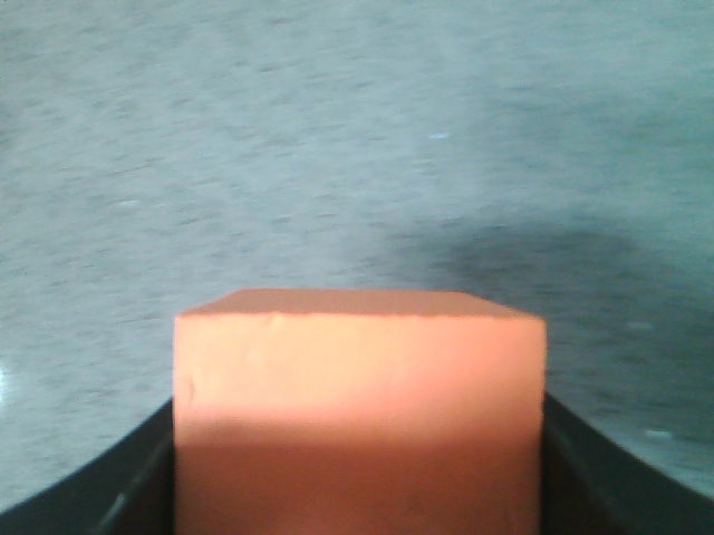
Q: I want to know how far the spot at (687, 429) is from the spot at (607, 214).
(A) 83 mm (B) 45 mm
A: (A) 83 mm
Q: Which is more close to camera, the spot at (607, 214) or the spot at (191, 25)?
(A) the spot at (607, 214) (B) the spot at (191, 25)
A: (A) the spot at (607, 214)
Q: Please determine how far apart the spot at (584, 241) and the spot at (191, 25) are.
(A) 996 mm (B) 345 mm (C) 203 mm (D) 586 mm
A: (C) 203 mm
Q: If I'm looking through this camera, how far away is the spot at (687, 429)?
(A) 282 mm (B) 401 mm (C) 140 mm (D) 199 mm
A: (D) 199 mm
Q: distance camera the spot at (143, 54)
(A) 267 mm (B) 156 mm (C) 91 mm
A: (A) 267 mm
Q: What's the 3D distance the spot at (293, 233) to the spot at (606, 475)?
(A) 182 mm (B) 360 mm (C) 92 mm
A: (A) 182 mm
